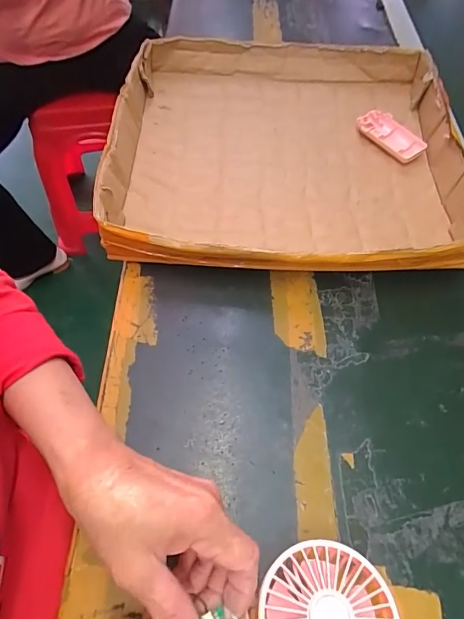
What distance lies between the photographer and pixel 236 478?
1.133 feet

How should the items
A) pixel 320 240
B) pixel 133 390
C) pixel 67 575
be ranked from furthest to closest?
pixel 320 240
pixel 133 390
pixel 67 575

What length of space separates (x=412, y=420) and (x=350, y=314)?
11.7 centimetres

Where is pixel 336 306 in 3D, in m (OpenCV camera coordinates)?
(0.109, -0.003, 0.433)

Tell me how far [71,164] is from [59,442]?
4.479 ft

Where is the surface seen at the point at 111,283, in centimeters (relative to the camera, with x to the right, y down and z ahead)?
(-35.6, -7.6, 124.2)

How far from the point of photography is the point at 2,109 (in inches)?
37.35

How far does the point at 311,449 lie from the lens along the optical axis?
1.173 ft

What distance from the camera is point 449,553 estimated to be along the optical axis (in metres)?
0.319

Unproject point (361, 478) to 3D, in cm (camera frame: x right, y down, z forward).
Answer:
(10.9, 14.2, 34.8)

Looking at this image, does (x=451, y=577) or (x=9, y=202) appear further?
(x=9, y=202)

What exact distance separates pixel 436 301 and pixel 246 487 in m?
0.271

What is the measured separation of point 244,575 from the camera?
0.237m

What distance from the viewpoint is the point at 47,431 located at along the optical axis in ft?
0.861

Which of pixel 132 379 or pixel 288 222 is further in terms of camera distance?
pixel 288 222

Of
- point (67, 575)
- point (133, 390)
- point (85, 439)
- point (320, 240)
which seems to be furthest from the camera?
point (320, 240)

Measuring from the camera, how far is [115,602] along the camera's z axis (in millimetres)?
297

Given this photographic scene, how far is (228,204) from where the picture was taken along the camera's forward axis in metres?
0.490

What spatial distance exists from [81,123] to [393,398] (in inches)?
37.01

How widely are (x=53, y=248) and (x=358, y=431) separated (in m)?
1.056

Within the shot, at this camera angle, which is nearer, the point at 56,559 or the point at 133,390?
the point at 56,559

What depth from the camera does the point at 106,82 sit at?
3.366 feet

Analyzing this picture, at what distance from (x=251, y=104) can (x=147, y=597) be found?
57.7 cm
